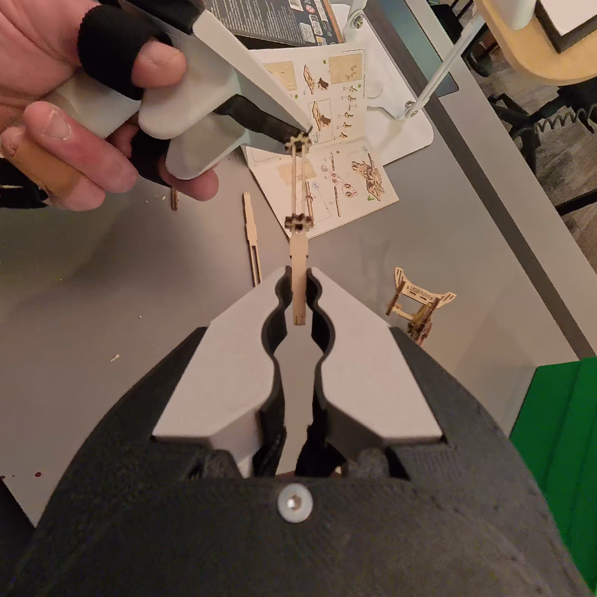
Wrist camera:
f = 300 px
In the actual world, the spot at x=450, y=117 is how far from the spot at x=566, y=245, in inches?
11.8
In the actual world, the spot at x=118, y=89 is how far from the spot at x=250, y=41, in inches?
9.2
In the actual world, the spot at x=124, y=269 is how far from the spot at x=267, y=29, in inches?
11.2
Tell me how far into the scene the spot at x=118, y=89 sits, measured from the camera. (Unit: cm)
13.5
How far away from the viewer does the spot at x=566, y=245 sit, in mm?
508
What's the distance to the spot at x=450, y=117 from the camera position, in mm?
458
